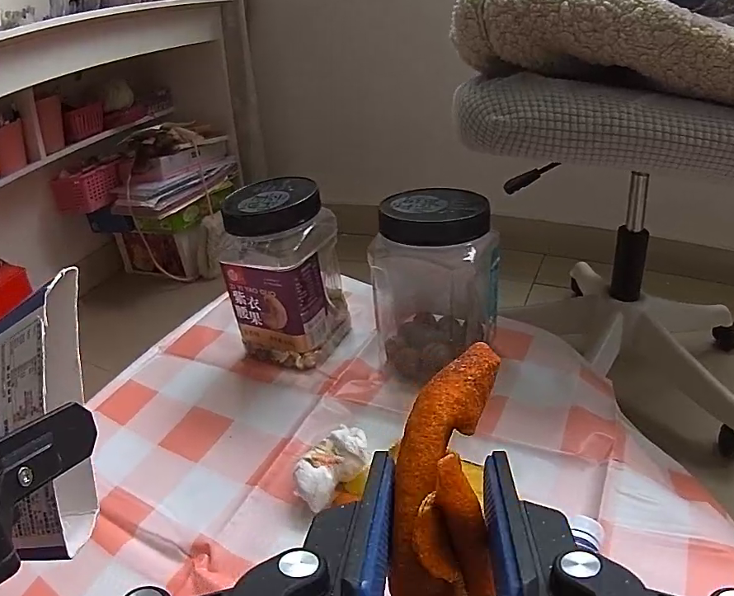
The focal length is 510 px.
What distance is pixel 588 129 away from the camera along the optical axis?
0.390 meters

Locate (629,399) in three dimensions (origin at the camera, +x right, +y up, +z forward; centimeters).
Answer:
(43.1, -16.4, 74.8)

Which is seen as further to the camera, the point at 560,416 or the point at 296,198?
the point at 296,198

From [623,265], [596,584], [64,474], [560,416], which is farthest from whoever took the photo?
[623,265]

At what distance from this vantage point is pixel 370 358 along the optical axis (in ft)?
1.609

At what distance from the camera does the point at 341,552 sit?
82 millimetres

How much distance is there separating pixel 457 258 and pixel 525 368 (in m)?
0.145

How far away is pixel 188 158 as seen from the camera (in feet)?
4.106

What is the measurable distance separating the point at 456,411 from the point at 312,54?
52.68 inches

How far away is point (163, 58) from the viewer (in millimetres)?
1339

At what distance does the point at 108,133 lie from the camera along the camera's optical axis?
122.8 cm

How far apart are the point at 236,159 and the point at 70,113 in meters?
0.509

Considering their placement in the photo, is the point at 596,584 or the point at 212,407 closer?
the point at 596,584

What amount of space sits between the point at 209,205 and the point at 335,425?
1.050 meters

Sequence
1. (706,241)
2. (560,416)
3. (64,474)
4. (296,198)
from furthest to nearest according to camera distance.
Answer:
1. (706,241)
2. (296,198)
3. (560,416)
4. (64,474)

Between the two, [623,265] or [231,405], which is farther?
[623,265]

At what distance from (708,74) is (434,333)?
35.0cm

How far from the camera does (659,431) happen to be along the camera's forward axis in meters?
0.675

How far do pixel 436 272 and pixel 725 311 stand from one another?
2.467 feet

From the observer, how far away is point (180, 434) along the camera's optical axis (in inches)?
17.13

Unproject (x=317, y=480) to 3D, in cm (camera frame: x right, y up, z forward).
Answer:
(-3.7, -12.5, 33.7)

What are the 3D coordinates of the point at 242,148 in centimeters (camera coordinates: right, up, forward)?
(-36.3, 42.9, 139.2)

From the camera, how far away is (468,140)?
0.481 m
